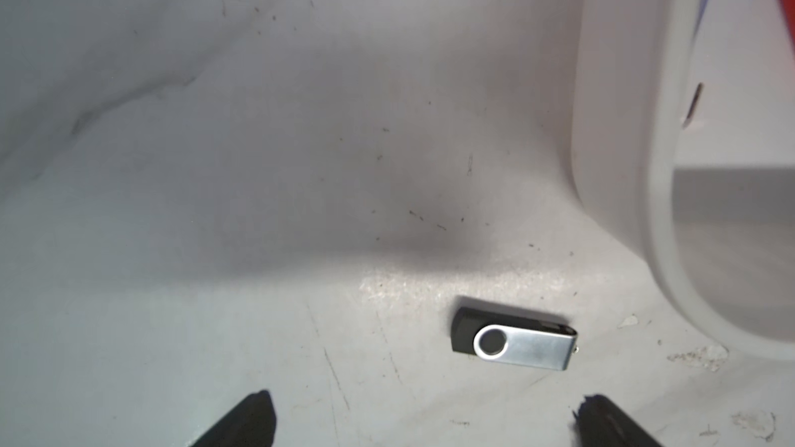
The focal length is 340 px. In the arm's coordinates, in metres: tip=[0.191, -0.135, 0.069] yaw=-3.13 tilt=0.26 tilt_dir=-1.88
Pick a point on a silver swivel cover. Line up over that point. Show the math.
Silver swivel cover: pixel (515, 343)
Going straight down, the gripper lands at: (423, 315)
Error right in the picture: about 0.039 m
Error up in the picture: about -0.009 m
Picture right, in the arm's axes = (cos(yaw), sin(yaw)) = (cos(-3.13), sin(-3.13)) = (-1.000, -0.012)
Picture up, in the arm's axes = (-sin(yaw), cos(yaw)) = (0.012, -1.000)
Move = error right * picture right + error up * picture up = 0.039 * (-1.000, -0.012) + (-0.009) * (0.012, -1.000) = (-0.039, 0.009) m
Target = tip + move = (0.191, -0.135) + (-0.039, 0.009) = (0.152, -0.126) m
Distance to move = sqrt((-0.039)^2 + 0.009^2) = 0.040 m
Lined up before moving (within 0.02 m)? 0.040 >= 0.02, so no
